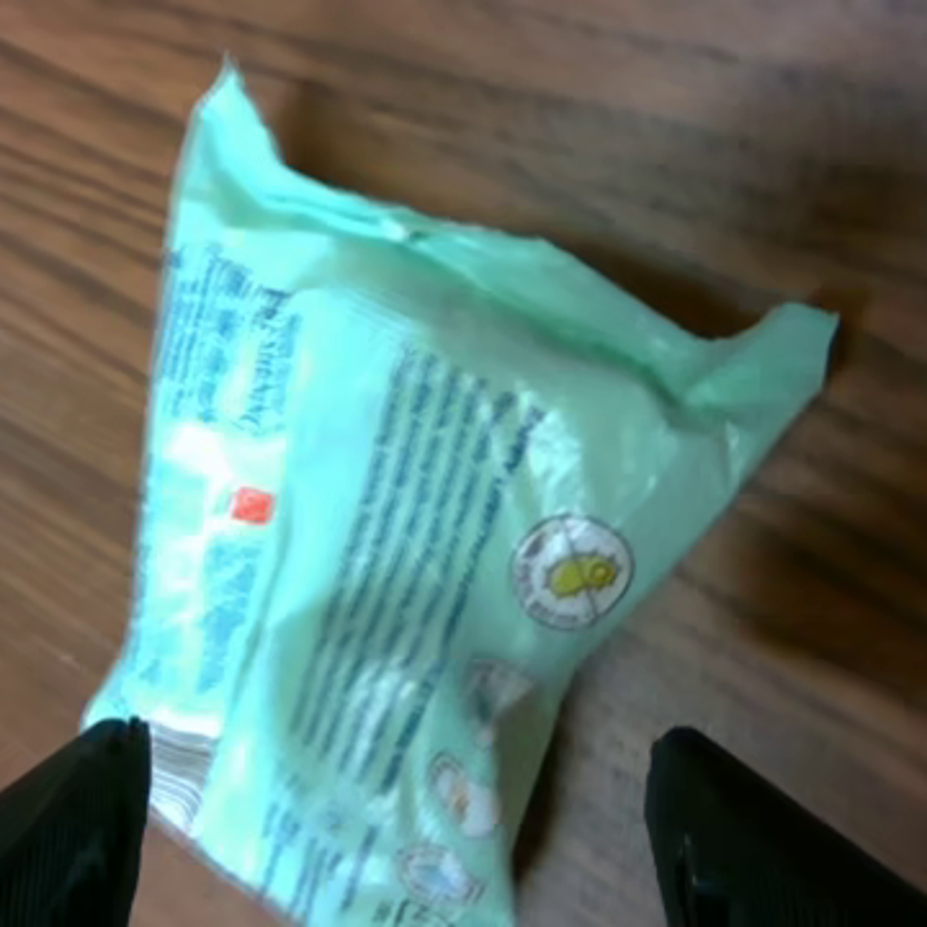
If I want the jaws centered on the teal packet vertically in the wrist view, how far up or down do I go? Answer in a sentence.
In the tool frame, the up-or-down offset from the tool line to the teal packet is 3.4 cm up.
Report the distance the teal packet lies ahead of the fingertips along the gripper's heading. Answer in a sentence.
Projected onto the approach axis, the distance from the fingertips to the teal packet comes to 1.3 cm.
